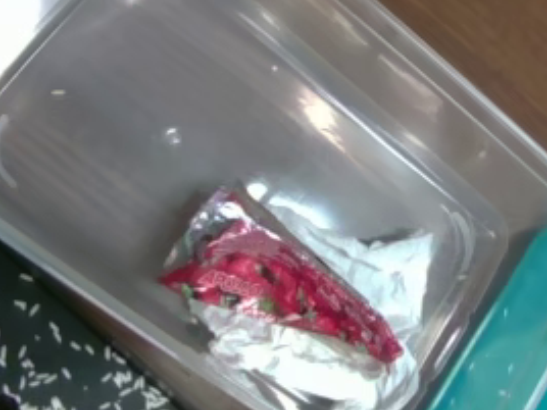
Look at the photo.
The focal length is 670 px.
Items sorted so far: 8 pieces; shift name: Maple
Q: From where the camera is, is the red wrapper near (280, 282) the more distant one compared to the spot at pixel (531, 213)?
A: No
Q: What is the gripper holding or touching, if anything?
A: No gripper can be clearly seen in the photo, and nothing appears to be held.
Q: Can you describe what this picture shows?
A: It looks down into a clear plastic bin holding crumpled packaging, with a teal object at the right and a dark area scattered with small white grains at the lower left.
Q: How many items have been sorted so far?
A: 8 pieces
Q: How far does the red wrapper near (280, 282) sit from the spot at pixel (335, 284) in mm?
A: 32 millimeters
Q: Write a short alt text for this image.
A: A clear plastic container with a crumpled red wrapper and white crinkled material inside.
